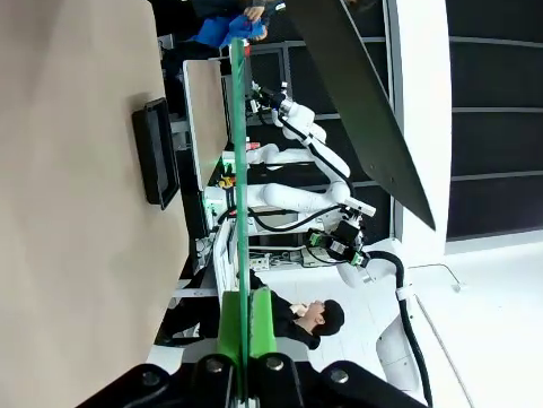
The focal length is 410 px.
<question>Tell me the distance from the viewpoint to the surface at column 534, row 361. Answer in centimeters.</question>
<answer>Estimated at 304 cm.</answer>
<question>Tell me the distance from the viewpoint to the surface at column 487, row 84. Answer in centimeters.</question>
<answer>Estimated at 430 cm.</answer>
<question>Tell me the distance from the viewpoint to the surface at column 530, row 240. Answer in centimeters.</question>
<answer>Estimated at 495 cm.</answer>
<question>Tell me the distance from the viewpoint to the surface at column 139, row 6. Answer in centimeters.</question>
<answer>Estimated at 69 cm.</answer>
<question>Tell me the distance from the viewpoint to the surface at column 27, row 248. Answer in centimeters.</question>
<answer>Estimated at 33 cm.</answer>
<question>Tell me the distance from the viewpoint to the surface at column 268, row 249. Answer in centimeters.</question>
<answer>Estimated at 521 cm.</answer>
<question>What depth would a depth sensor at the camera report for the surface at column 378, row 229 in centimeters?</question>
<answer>Somewhere near 530 cm.</answer>
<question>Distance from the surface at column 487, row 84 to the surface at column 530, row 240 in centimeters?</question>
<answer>Straight line: 228 cm.</answer>
